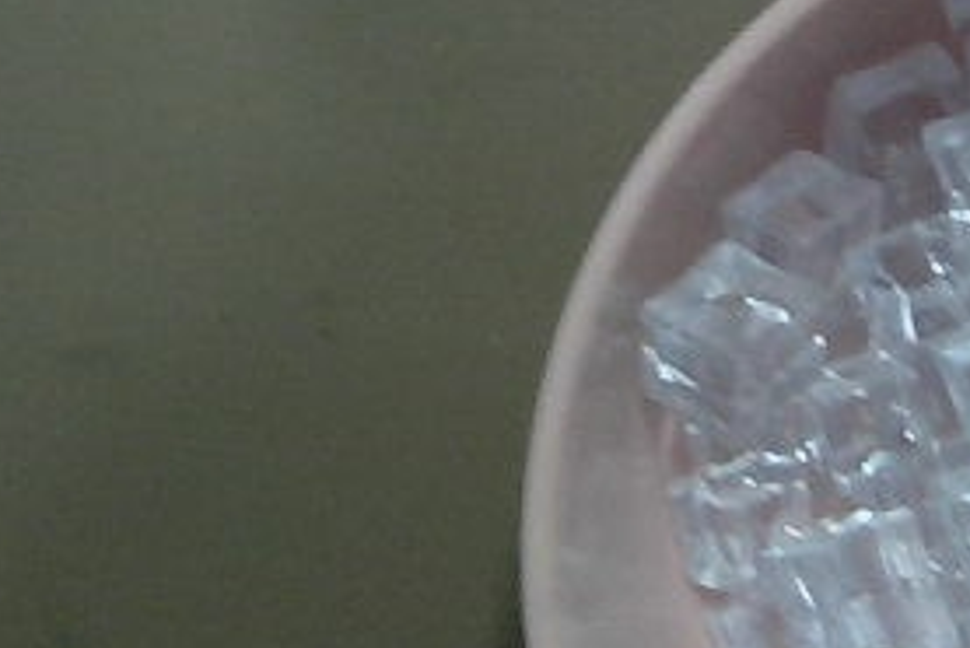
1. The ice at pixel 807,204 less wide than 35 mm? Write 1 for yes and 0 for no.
1
